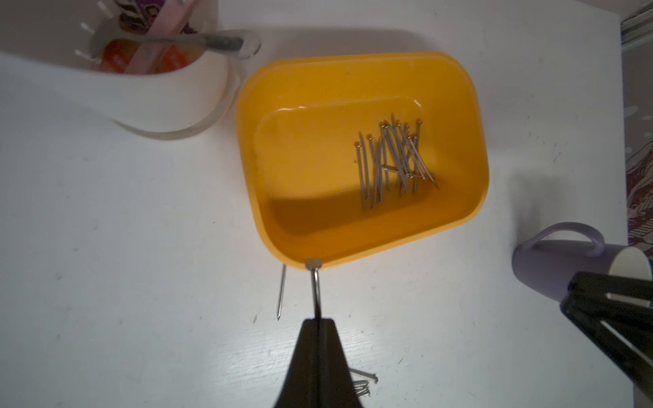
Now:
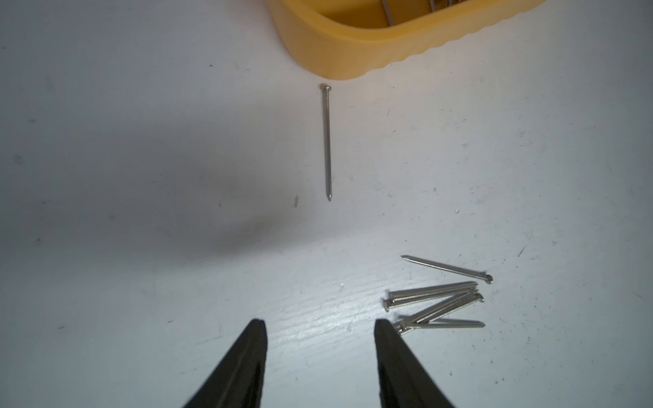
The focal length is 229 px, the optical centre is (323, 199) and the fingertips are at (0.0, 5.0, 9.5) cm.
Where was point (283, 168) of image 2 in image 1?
[250, 297]
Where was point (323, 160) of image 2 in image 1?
[278, 293]
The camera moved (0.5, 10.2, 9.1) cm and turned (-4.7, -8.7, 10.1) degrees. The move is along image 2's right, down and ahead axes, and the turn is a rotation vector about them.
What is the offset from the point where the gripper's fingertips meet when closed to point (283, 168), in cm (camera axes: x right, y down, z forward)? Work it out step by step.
Match in image 1: (250, 297)
Lens distortion: small, but non-square pixels can throw off triangulation
Depth by eye ≈ 16.1 cm
Right of the camera ≈ -2.8 cm
Down from the camera ≈ -2.0 cm
Offset = (right, down, depth) − fingertips = (-2.8, -2.0, 16.1) − (0.0, 5.0, 9.5) = (-2.8, -7.0, 6.6) cm
Is that point where the fingertips would close? no
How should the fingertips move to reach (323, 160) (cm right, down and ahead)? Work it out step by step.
Match in image 1: (278, 293)
Lens distortion: small, but non-square pixels can throw off triangulation
Depth by eye ≈ 16.5 cm
Right of the camera ≈ 0.0 cm
Down from the camera ≈ -2.6 cm
Offset = (right, down, depth) − fingertips = (0.0, -2.6, 16.5) − (0.0, 5.0, 9.5) = (0.0, -7.6, 7.0) cm
Is that point where the fingertips would close? no
